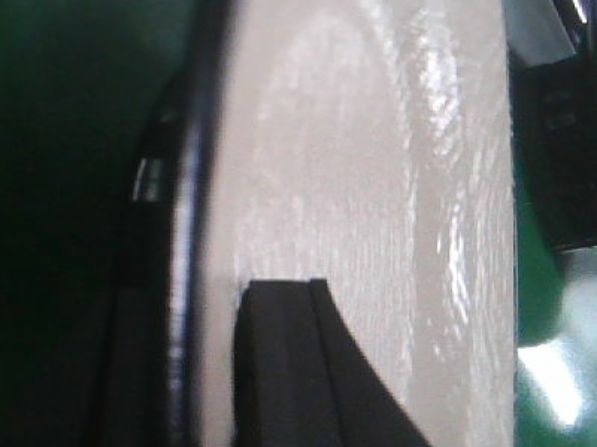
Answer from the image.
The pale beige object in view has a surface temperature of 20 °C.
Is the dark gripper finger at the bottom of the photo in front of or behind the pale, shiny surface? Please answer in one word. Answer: Front
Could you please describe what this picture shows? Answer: It is a blurry close-up of a pale beige, glossy, streaked object with black parts on either side, a dark gripper finger at the bottom and a green background.
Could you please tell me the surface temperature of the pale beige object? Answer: The pale beige object's surface temperature is 20 °C.
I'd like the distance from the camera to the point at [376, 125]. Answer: 8.0in
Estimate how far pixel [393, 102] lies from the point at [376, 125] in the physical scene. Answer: 0.4in
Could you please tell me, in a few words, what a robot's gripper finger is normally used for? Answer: Grasping and holding objects.
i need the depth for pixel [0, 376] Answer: 5.7in
